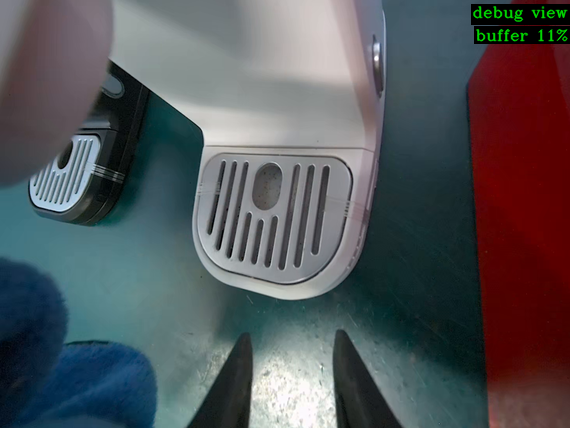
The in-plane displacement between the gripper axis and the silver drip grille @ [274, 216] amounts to 0.008m left and 0.015m up.
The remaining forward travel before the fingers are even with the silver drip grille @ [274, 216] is 0.076m.
